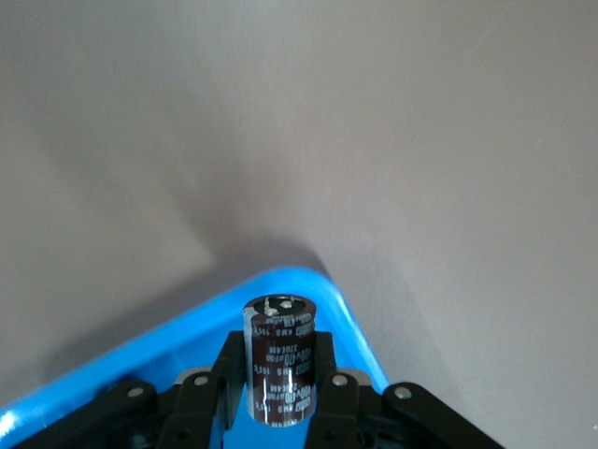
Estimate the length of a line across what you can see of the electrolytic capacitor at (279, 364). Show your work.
Real span ≈ 5.2 cm
Opposite edges: (279, 295), (279, 427)
Span in pixels = 427 - 295 = 132 px
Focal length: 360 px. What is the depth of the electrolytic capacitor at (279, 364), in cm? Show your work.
Depth = focal length × real span / span in pixels = 360 × 5.2 / 132 = 14.2 cm
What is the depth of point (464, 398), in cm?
27.7
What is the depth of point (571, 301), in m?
0.26
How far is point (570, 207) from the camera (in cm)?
24.7
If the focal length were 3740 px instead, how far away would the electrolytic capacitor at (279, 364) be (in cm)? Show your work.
Depth = focal length × real span / span in pixels = 3740 × 5.2 / 132 = 147.3 cm
